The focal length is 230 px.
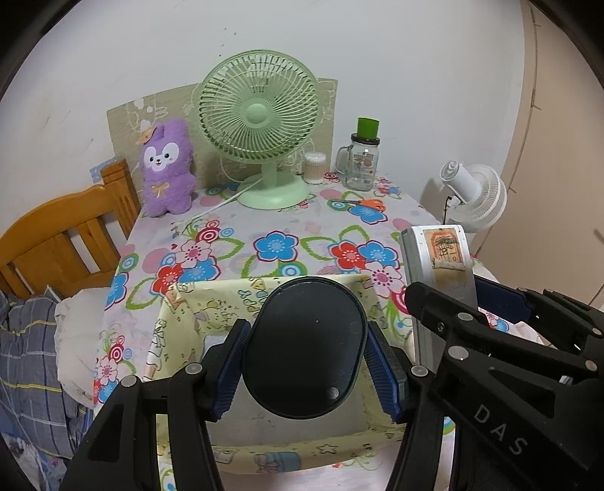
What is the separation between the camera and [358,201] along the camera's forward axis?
0.53m

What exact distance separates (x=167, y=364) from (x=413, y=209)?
575 millimetres

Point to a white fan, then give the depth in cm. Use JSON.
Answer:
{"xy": [475, 196], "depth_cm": 65.0}

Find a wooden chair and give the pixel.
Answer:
(56, 242)

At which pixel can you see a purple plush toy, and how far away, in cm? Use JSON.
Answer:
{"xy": [166, 170], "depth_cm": 40.5}

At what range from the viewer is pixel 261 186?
0.51 meters

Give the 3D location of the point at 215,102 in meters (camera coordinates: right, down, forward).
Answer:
(-0.144, -0.262, 0.288)

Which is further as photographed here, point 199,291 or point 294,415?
point 199,291

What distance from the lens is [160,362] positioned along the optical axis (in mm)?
149

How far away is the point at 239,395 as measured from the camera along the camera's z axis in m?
0.21

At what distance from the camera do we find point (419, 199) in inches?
33.88

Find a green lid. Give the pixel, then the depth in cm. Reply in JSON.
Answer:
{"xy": [368, 128], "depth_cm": 46.1}

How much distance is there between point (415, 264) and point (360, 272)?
0.783 feet

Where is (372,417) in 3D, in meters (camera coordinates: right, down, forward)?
(0.062, 0.142, 0.175)

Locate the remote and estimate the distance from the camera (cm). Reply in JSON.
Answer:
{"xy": [437, 261], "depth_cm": 11.8}

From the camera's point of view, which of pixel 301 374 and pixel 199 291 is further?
pixel 199 291

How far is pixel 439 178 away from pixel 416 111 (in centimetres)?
33.4

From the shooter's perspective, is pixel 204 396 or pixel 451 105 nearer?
pixel 204 396

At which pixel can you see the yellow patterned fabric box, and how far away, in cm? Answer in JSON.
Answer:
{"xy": [196, 314], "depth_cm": 22.5}

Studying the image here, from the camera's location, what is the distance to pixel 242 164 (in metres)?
0.56

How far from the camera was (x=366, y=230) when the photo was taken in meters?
0.44

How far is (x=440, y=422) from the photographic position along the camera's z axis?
4.7 centimetres

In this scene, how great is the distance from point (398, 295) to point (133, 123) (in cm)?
67.6
